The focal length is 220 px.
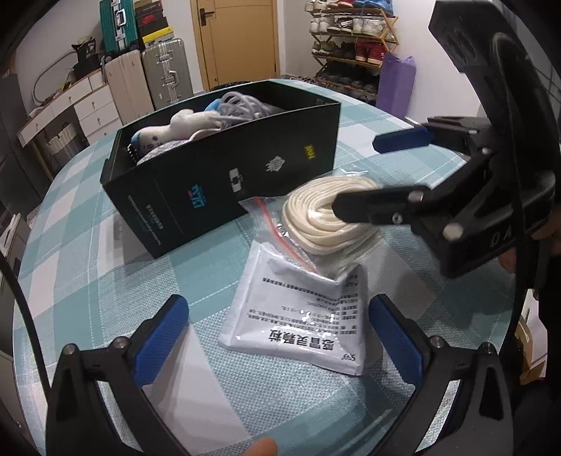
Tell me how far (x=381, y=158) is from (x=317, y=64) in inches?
82.61

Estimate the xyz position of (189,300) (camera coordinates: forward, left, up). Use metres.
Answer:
(0.125, 0.057, -0.043)

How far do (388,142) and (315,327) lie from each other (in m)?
0.17

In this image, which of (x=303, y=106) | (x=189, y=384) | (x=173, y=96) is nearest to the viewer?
(x=189, y=384)

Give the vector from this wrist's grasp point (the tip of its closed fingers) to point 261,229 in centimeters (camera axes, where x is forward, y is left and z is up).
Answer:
(2.5, 1.3, 3.8)

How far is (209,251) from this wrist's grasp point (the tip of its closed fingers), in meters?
0.06

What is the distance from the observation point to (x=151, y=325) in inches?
3.00

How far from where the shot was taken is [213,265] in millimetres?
142

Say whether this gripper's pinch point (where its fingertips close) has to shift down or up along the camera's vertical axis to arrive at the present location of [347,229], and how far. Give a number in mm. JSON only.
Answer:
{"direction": "up", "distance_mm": 37}

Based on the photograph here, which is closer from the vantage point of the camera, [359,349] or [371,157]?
[359,349]

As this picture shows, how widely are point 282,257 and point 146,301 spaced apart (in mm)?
99

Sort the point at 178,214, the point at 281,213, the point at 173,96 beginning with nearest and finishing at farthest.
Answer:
the point at 178,214 < the point at 281,213 < the point at 173,96

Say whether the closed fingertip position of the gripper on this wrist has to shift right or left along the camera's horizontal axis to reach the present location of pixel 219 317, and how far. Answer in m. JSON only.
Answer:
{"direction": "left", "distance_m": 0.036}

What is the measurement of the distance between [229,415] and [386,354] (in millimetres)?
94

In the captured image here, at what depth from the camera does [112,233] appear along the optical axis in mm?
164

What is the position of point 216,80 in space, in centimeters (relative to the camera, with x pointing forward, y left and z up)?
(178.9, 66.9, 162.3)

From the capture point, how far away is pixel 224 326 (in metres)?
0.11

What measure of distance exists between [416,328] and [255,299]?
82 millimetres

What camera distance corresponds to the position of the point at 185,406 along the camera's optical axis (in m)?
0.08

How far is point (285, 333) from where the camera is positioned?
0.347ft

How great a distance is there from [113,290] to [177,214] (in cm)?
8.4

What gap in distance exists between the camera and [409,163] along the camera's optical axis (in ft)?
0.72

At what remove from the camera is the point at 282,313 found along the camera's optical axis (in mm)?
112

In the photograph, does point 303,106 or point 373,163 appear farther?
point 373,163

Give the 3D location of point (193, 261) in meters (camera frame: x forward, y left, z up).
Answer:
(0.144, 0.061, -0.020)

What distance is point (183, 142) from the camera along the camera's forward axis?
0.16m
